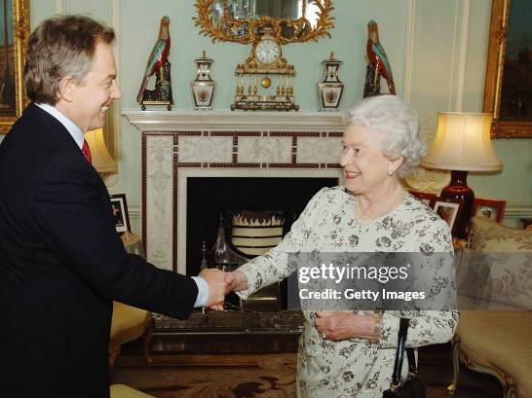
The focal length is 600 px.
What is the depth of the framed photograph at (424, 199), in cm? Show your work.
Opposite edges: (408, 192), (435, 200)
Actual size ≈ 21.5 cm
Size in pixels = √((435 - 408)² + (200 - 192)²) = 28 px
Depth = focal length · actual size / size in pixels = 600 · 21.5 / 28 = 460.7 cm
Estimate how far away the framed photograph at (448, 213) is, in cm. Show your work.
Opposite edges: (459, 202), (451, 234)
Actual size ≈ 22.9 cm
Size in pixels = √((459 - 451)² + (234 - 202)²) = 33 px
Depth = focal length · actual size / size in pixels = 600 · 22.9 / 33 = 416.4 cm
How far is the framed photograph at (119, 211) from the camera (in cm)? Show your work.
Opposite edges: (117, 193), (124, 233)
Actual size ≈ 31.6 cm
Size in pixels = √((124 - 117)² + (233 - 193)²) = 41 px
Depth = focal length · actual size / size in pixels = 600 · 31.6 / 41 = 462.4 cm
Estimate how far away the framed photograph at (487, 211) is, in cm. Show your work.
Opposite edges: (474, 208), (505, 211)
Actual size ≈ 23.8 cm
Size in pixels = √((505 - 474)² + (211 - 208)²) = 31 px
Depth = focal length · actual size / size in pixels = 600 · 23.8 / 31 = 460.6 cm
